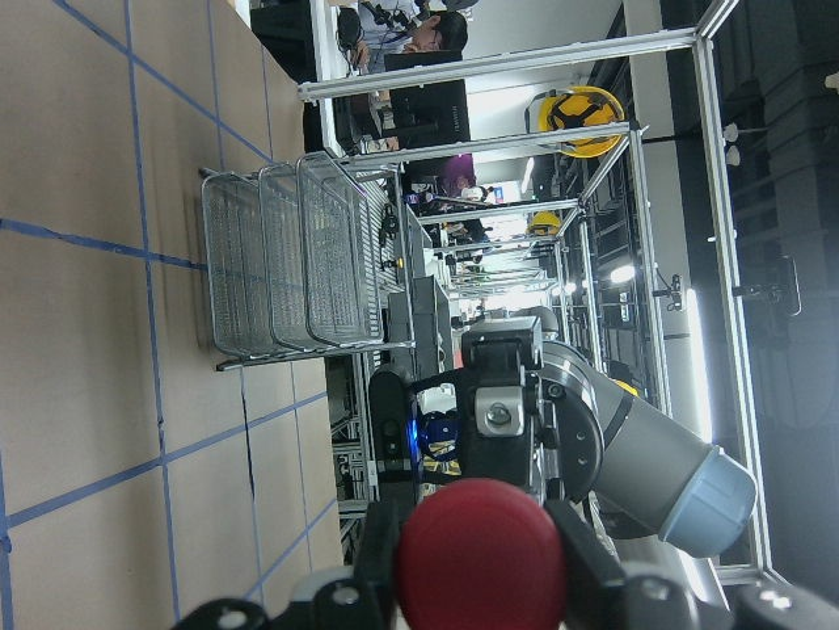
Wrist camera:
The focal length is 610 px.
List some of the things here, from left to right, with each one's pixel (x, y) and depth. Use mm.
1. metal wire basket: [236, 263], 890 mm
2. metal wire basket: [279, 205], 879 mm
3. metal wire basket: [332, 204], 951 mm

